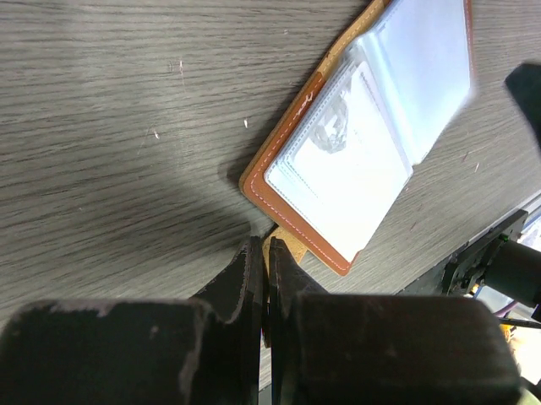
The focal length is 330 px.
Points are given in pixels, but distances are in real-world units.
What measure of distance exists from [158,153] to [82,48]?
0.036 metres

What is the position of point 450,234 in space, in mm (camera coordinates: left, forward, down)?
(-170, 313, 28)

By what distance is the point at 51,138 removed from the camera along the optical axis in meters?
0.090

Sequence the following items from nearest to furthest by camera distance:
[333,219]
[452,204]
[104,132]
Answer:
[104,132] < [333,219] < [452,204]

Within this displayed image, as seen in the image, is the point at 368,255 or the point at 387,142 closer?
the point at 387,142

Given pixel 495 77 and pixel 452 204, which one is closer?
pixel 495 77

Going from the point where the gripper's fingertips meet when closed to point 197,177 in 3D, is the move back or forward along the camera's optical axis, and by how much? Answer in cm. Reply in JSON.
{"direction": "back", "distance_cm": 2.7}

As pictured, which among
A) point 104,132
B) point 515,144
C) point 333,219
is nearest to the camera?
point 104,132

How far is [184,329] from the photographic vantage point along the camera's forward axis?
0.033 m

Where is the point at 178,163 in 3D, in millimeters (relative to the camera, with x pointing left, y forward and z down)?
(32, 116, -14)

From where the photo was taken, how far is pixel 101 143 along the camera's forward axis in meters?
0.098

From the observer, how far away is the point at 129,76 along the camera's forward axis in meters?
0.096

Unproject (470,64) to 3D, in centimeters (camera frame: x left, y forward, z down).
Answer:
(-12.0, 19.7, -8.4)

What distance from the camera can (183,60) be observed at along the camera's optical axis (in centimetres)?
10.3

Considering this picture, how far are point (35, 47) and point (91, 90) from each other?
0.015m

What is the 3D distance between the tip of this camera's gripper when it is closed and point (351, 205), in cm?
5.2

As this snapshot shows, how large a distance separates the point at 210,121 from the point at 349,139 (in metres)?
0.066

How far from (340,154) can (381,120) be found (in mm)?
31

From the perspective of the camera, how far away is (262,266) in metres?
0.115

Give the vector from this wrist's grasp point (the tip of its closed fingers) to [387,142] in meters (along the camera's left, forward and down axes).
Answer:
(-0.063, 0.021, -0.050)

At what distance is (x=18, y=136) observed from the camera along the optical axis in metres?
0.085

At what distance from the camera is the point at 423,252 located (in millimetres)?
290

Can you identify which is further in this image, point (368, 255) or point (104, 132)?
point (368, 255)

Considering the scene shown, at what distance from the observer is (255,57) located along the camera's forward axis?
0.387 ft

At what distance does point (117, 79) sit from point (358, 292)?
21.2 cm

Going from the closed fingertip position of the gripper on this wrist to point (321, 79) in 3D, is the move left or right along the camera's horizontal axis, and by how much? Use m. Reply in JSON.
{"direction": "right", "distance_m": 0.024}

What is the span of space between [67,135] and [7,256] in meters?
0.039
